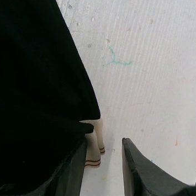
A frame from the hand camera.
Is pixel (x=79, y=74) at less than 10 in from the camera? Reply YES or NO.
Answer: YES.
Given 2.4 in, is pixel (x=64, y=174) nearer the camera than that? Reply YES or NO.
Answer: NO.
For this image, determine the depth of pixel (x=175, y=53). Give it in inches. Round it.
Answer: 7
Can you see whether pixel (x=188, y=30) or pixel (x=63, y=113) is farther from the camera?
Answer: pixel (x=188, y=30)
how far behind pixel (x=80, y=163), depth-wise, is pixel (x=137, y=16) in inches? Round it.
Answer: 1
Quick check: how far is pixel (x=188, y=30) from pixel (x=63, y=113) in inches? Round it.
Answer: 5
